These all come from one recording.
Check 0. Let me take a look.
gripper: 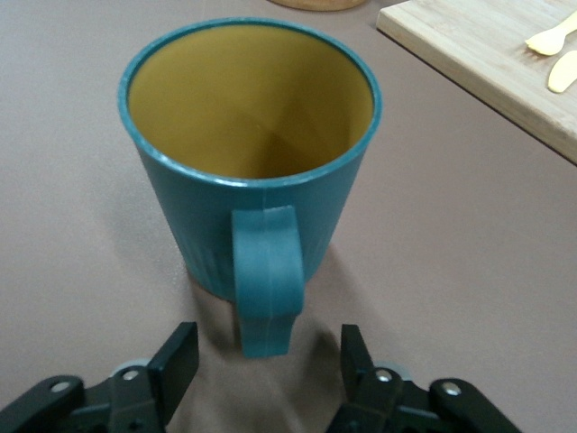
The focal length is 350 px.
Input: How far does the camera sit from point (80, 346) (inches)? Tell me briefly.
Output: The camera's distance to point (80, 346) comes out to 6.0 inches.
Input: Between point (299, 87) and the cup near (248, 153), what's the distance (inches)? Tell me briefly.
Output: Straight-line distance, point (299, 87) to the cup near (248, 153): 1.8 inches.
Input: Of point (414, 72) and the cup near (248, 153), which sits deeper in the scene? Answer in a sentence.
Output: Ranking point (414, 72) and the cup near (248, 153) by depth, the farther comes out as point (414, 72).
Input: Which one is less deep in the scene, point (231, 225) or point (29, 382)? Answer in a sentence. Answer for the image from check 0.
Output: When point (231, 225) and point (29, 382) are compared by distance to the camera, the closer is point (231, 225).
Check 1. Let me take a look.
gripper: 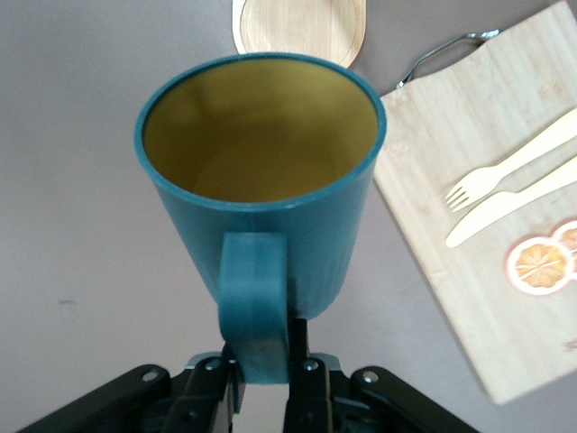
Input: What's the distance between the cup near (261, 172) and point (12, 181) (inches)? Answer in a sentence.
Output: distance from the cup near (261, 172) to point (12, 181) is roughly 14.3 inches
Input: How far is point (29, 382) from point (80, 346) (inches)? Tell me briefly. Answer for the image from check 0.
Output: The 3D distance between point (29, 382) and point (80, 346) comes to 0.8 inches.
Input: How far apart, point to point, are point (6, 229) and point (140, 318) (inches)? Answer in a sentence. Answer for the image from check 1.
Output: Measured in 3D, the distance from point (6, 229) to point (140, 318) is 7.1 inches.
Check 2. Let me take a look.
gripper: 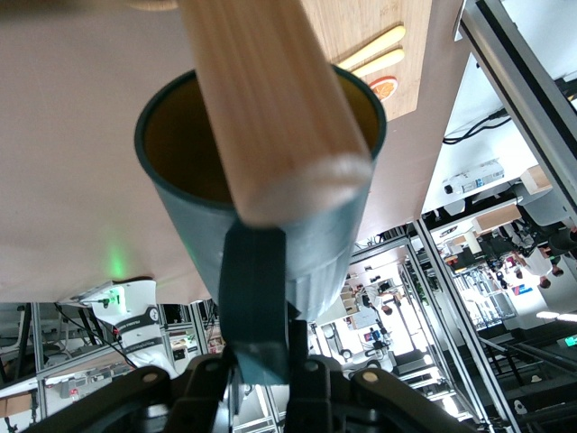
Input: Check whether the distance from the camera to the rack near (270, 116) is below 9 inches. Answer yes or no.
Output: yes
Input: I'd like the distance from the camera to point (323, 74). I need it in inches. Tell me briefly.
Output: In camera coordinates, point (323, 74) has a depth of 4.3 inches.
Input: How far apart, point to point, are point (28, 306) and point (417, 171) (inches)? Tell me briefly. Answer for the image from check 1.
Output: Going straight from point (28, 306) to point (417, 171) covers 17.5 inches.
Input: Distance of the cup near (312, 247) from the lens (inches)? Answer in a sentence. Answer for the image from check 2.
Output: The cup near (312, 247) has a depth from the camera of 4.4 inches.
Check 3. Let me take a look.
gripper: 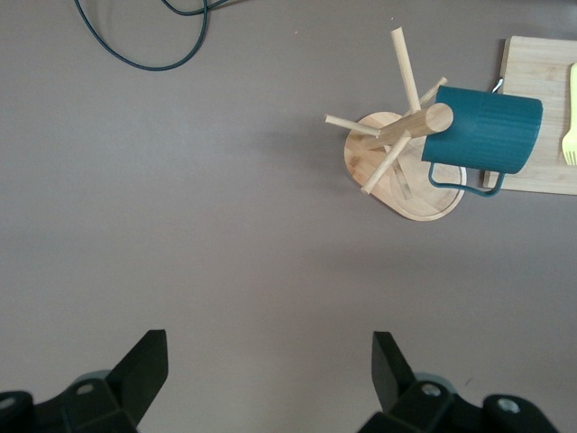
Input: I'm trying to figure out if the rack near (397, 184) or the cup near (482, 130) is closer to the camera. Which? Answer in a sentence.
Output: Out of the rack near (397, 184) and the cup near (482, 130), closest to the camera is the cup.
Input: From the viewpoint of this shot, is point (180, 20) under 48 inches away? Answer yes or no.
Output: yes
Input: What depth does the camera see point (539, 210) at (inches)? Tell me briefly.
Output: Point (539, 210) is at a depth of 23.7 inches.
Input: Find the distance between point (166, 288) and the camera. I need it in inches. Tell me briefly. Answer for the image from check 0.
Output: The depth at point (166, 288) is 6.7 inches.
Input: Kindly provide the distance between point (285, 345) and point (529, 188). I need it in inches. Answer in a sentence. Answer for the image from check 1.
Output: In the real scene, point (285, 345) and point (529, 188) are separated by 13.3 inches, point to point.
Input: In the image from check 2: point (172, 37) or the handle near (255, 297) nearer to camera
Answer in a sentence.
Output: Of the handle near (255, 297) and point (172, 37), the one nearer the lens is the handle near (255, 297).
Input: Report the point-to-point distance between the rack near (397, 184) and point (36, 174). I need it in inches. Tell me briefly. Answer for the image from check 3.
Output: The rack near (397, 184) and point (36, 174) are 24.3 inches apart.
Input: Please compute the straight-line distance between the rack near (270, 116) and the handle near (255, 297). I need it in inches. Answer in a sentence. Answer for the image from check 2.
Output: The rack near (270, 116) and the handle near (255, 297) are 2.1 inches apart.
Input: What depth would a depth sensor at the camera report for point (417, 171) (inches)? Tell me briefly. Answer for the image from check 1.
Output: Point (417, 171) has a depth from the camera of 13.7 inches.
